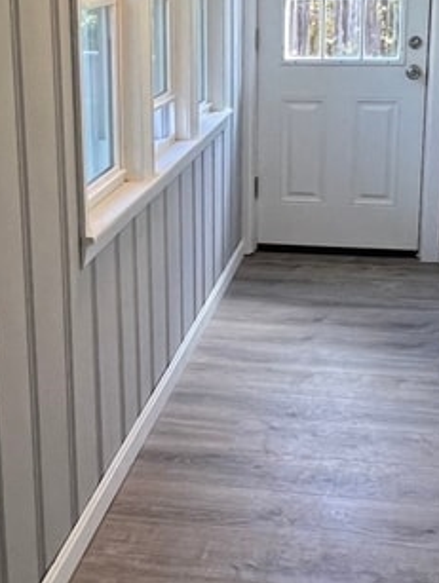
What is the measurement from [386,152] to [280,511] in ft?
8.14

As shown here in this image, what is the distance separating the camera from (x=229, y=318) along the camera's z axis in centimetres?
403

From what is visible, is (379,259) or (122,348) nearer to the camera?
(122,348)

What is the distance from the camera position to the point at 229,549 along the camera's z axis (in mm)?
2479

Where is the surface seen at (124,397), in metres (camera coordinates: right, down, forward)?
(-0.28, 0.31, 2.79)

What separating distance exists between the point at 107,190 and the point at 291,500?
1.00 m

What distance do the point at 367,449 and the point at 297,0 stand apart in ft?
7.97

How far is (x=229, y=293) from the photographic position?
432 centimetres

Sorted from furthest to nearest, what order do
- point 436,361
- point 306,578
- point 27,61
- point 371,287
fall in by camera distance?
point 371,287
point 436,361
point 306,578
point 27,61

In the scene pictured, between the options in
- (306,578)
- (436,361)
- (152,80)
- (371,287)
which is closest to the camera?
(306,578)

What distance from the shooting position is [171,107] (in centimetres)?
343

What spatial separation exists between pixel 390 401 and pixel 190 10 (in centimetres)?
152

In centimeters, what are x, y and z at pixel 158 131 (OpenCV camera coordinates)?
(-22, -57, 334)

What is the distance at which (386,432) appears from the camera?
307 centimetres

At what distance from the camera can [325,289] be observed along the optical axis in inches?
172

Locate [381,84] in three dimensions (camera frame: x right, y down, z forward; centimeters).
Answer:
(78, -100, 456)

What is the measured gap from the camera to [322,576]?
2.37 m

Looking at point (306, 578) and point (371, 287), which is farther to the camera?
point (371, 287)

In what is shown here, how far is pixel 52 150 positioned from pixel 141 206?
68 cm

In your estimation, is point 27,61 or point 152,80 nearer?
point 27,61

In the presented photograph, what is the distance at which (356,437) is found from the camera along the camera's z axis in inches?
120

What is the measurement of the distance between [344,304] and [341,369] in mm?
715

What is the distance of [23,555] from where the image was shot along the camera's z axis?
6.81ft
